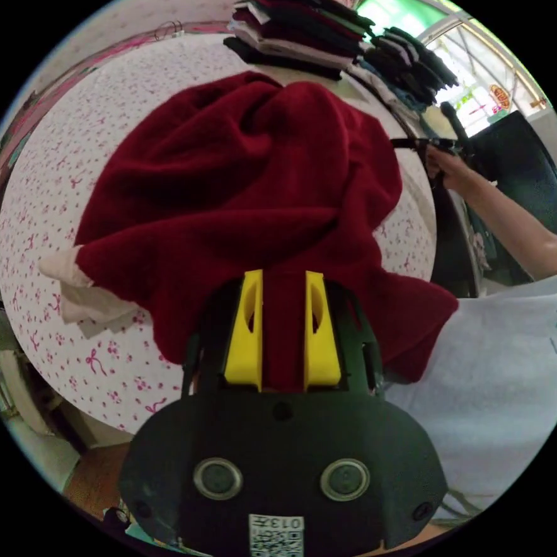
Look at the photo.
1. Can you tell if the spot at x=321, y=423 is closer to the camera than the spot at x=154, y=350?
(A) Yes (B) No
(A) Yes
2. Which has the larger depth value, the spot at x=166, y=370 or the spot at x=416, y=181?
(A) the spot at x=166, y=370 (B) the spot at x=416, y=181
(B) the spot at x=416, y=181
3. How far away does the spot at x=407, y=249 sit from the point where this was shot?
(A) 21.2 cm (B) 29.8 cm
(B) 29.8 cm
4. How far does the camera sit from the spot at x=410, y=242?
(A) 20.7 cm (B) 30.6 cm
(B) 30.6 cm
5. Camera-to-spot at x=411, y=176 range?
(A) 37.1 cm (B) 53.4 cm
(A) 37.1 cm
